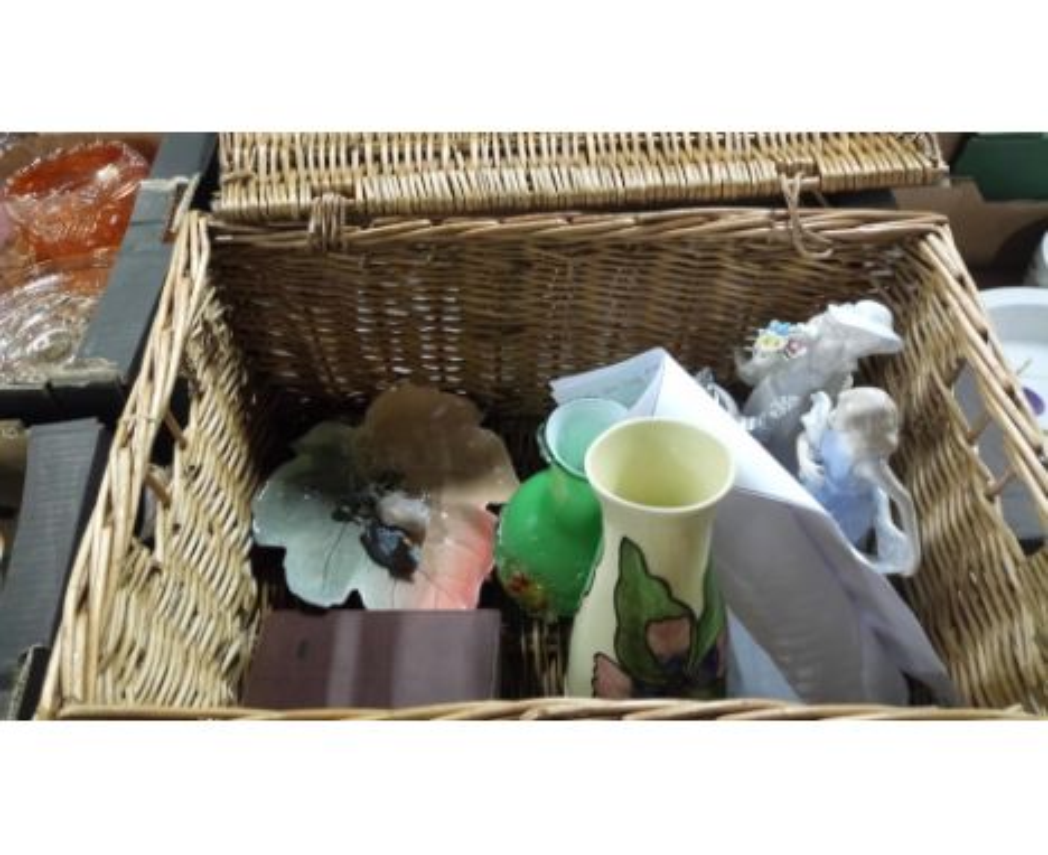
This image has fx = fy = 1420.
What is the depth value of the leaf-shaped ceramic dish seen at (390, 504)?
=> Depth: 106.1 cm.
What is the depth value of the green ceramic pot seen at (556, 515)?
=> Depth: 94.0 cm.
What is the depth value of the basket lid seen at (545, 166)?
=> Depth: 103.9 cm.
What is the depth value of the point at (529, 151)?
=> Depth: 104.9 cm.
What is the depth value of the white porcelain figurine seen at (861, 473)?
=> Depth: 91.7 cm.
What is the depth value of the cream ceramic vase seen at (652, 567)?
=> Depth: 79.5 cm.
